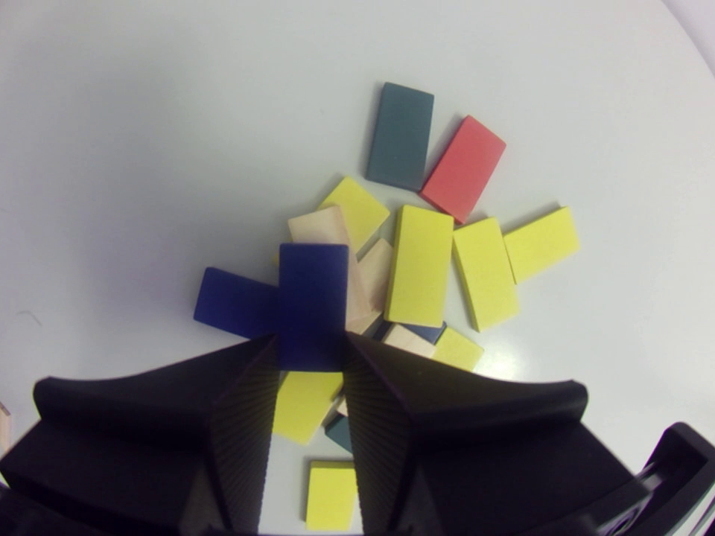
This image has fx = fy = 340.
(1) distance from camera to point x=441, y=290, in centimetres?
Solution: 12.1 cm.
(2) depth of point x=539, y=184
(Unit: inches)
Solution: 5.3 in.
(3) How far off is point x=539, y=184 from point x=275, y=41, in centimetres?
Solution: 13.2 cm.
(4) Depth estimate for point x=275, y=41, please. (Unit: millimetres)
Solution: 120 mm.
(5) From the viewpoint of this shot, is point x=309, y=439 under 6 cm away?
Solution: No.
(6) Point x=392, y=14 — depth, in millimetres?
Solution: 125 mm.
